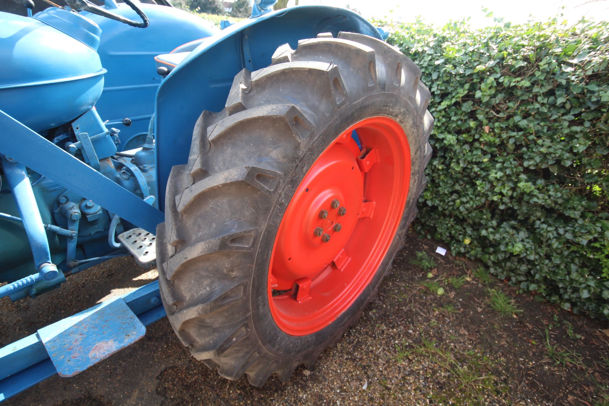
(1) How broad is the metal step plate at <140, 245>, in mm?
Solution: Looks like 97 mm.
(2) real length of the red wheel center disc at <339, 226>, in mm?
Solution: It's 869 mm long.
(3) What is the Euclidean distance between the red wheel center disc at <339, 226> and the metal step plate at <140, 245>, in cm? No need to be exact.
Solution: It's about 67 cm.
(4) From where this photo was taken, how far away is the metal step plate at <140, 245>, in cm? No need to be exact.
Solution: Approximately 136 cm.
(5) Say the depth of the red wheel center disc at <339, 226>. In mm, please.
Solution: Close to 1411 mm.
